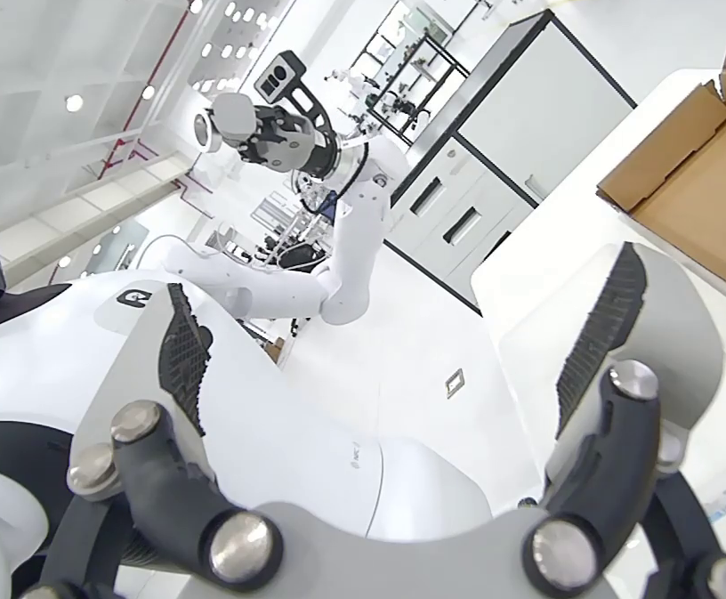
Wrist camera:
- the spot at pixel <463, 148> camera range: 104.4 centimeters
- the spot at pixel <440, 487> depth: 55.0 centimeters
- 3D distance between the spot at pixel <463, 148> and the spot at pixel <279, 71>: 62.5 centimeters
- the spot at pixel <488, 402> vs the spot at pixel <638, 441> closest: the spot at pixel <638, 441>
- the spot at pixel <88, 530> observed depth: 7.2 centimeters
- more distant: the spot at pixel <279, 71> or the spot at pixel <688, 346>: the spot at pixel <279, 71>
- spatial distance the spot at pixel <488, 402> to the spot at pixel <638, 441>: 192.7 centimeters
